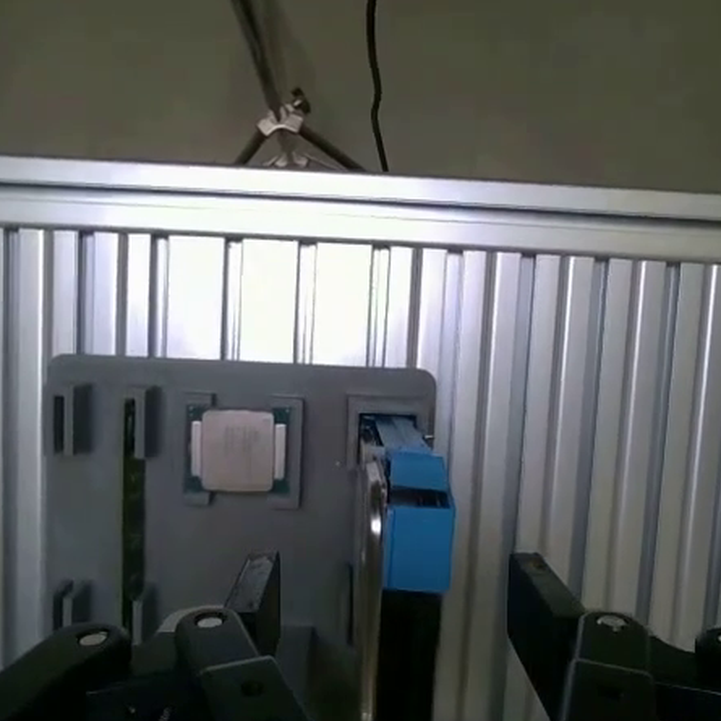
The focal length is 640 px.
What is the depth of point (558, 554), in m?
0.35
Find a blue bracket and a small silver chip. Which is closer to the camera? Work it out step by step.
Blue bracket: at (415, 519), depth: about 19.1 cm
Small silver chip: at (242, 452), depth: about 32.5 cm
Depths: 19.1 < 32.5
Closer to the camera: blue bracket
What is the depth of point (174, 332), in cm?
34.1
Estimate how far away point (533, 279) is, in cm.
34.3
